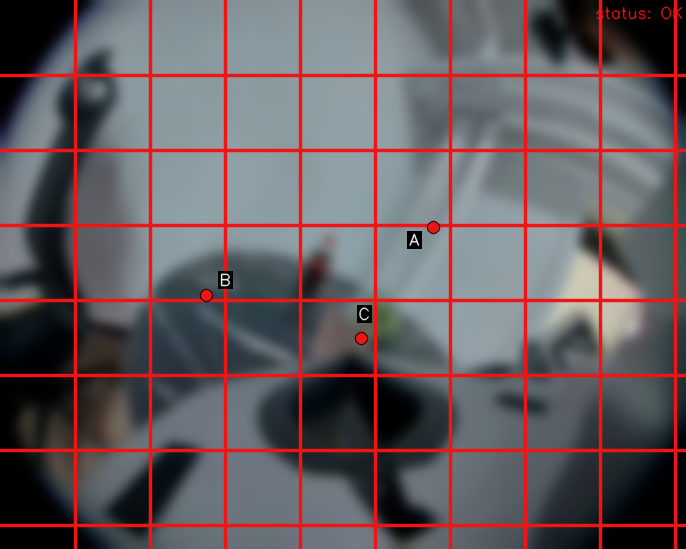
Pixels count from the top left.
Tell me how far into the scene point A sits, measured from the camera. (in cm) 74.0 centimeters
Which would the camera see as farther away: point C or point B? point B
